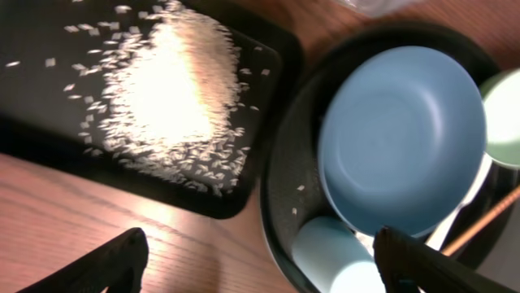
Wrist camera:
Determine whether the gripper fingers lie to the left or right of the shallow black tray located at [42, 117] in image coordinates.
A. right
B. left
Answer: A
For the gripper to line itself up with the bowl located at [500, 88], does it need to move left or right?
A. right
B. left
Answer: A
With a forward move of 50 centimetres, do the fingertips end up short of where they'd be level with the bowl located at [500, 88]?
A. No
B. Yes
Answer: A
